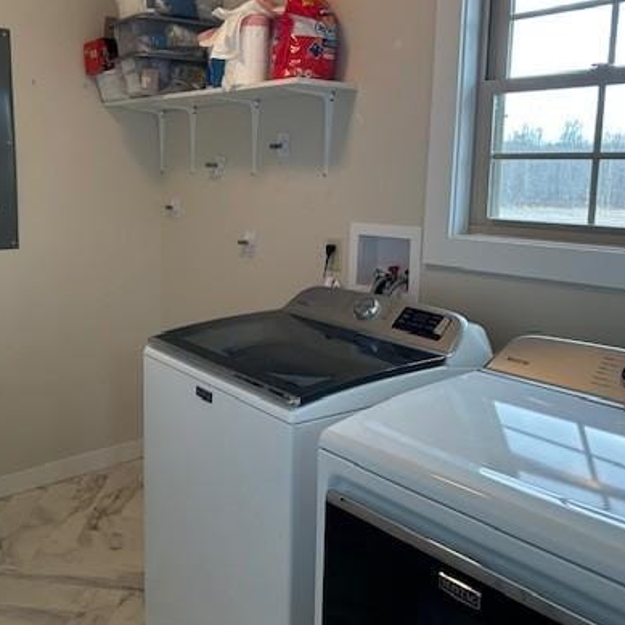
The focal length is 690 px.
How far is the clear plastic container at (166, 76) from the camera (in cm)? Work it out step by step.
Edge pixels: (121, 78), (205, 69)
Actual size ≈ 31.8 cm
Size in the image = sqrt((205 - 121)^2 + (78 - 69)^2) = 84 px
Distance = focal length * actual size / size in the image = 690 * 31.8 / 84 = 261.2 cm
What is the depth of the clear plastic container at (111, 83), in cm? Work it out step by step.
Edge pixels: (106, 70), (116, 101)
Actual size ≈ 13.3 cm
Size in the image = sqrt((116 - 106)^2 + (101 - 70)^2) = 33 px
Distance = focal length * actual size / size in the image = 690 * 13.3 / 33 = 278.1 cm
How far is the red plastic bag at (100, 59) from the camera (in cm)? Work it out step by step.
Edge pixels: (99, 37), (99, 74)
Actual size ≈ 14.9 cm
Size in the image = 74 - 37 = 37 px
Distance = focal length * actual size / size in the image = 690 * 14.9 / 37 = 277.9 cm
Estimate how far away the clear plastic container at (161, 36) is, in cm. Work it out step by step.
Edge pixels: (113, 28), (210, 27)
Actual size ≈ 34.9 cm
Size in the image = sqrt((210 - 113)^2 + (28 - 27)^2) = 97 px
Distance = focal length * actual size / size in the image = 690 * 34.9 / 97 = 248.3 cm
